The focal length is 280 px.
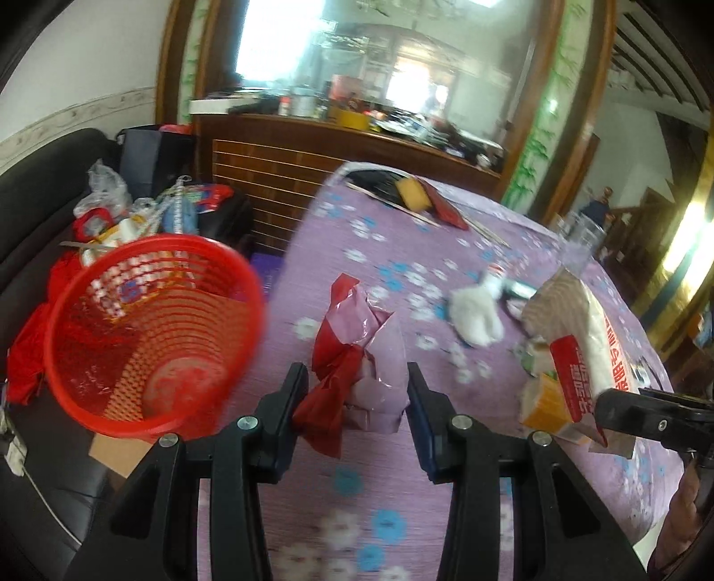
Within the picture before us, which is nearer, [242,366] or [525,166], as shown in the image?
[242,366]

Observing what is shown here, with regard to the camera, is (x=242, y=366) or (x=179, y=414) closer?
(x=179, y=414)

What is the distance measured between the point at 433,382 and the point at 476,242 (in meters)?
0.354

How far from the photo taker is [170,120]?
0.861 m

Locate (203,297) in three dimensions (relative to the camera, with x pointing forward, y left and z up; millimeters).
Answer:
(261, 161, 2)

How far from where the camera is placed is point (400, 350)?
107 mm

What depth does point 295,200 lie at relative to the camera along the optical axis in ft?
3.106

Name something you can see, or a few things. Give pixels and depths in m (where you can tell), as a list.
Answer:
- wooden cabinet (276, 164): 0.870 m
- black sofa (39, 187)
- red mesh basket (151, 334)
- purple flowered tablecloth (357, 514): 0.135 m

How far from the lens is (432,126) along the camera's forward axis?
775mm

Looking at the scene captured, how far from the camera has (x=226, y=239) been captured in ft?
2.738

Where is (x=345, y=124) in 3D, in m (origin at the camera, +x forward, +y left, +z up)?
(0.754, 0.030, 0.561)

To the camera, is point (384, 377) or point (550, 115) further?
point (550, 115)

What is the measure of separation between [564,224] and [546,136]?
1.829 ft

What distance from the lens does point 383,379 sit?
9.8 centimetres

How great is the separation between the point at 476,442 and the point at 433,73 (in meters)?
1.123

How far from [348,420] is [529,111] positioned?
1081mm

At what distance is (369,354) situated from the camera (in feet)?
0.333

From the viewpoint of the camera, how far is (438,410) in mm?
88
